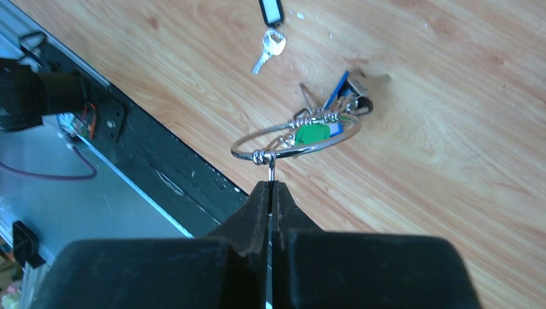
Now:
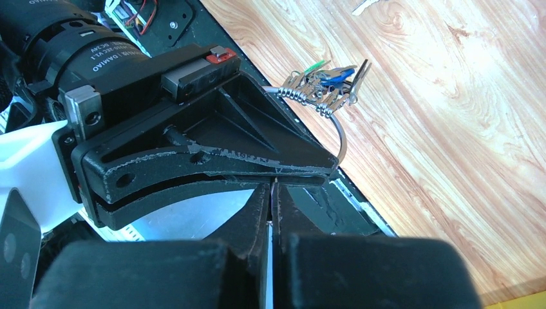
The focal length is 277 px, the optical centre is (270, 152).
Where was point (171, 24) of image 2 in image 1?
[108, 123]
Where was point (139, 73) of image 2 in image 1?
moved
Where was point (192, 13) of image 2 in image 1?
[123, 109]
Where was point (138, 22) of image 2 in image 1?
[88, 129]
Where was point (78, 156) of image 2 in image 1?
out of view
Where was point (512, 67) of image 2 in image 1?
[428, 81]
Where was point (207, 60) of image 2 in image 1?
moved
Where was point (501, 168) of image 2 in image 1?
[473, 200]
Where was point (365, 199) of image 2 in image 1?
hidden
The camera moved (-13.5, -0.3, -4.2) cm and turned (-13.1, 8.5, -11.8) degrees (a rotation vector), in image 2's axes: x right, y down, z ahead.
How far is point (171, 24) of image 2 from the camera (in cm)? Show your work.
Same point in image 1: (108, 123)
Lens distortion: small
With the camera's turn undone = (108, 123) rotated by (13.1, -8.5, 11.8) degrees = (51, 5)
Disparity in x = 51 - 171 = -120 px
Pixels from centre = 51 - 270 = -219 px
Depth = (focal length · move right - pixels from centre · move ahead) / disparity = (277 · (-13.5) - (-219) · (-4.2)) / (-120) = (-3739.5 - 919.8) / (-120) = -4659.3 / (-120) = 38.8 cm
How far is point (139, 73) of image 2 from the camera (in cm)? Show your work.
Same point in image 1: it moved, so can't triangulate
Estimated depth ≈ 12.1 cm
